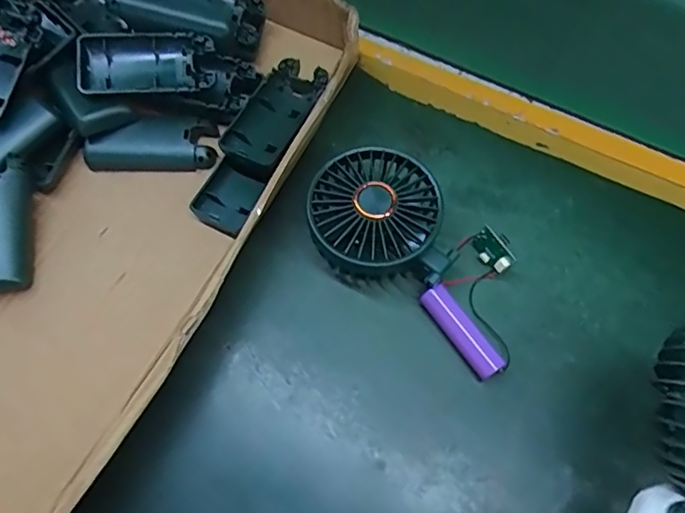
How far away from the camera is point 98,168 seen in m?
0.409

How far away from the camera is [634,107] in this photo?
0.759 m

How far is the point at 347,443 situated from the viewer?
1.124ft

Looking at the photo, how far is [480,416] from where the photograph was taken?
0.350 meters

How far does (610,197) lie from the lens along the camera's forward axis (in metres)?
0.413

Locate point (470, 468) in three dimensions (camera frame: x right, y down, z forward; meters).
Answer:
(0.077, 0.128, 0.338)

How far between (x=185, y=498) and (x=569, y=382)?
250 millimetres

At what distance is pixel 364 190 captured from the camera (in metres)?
0.359

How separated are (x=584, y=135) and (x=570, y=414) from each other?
21.9 cm

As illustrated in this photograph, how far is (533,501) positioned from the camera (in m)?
0.330

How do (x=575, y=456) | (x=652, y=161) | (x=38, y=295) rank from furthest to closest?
(x=652, y=161)
(x=38, y=295)
(x=575, y=456)

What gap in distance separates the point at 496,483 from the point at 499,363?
0.071 meters

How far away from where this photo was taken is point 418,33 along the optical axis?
704 mm

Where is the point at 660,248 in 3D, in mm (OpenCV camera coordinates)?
(225, -5, 397)

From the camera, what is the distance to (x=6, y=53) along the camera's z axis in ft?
1.329

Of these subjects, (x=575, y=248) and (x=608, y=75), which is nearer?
(x=575, y=248)

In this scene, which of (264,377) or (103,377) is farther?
(103,377)

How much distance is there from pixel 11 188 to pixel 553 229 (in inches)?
14.84

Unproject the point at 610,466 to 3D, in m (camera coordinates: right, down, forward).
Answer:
(0.161, 0.127, 0.338)

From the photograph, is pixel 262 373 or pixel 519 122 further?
pixel 519 122

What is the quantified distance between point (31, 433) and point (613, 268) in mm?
441

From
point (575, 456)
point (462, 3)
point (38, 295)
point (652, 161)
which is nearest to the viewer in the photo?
point (575, 456)

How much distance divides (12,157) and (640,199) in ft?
1.468
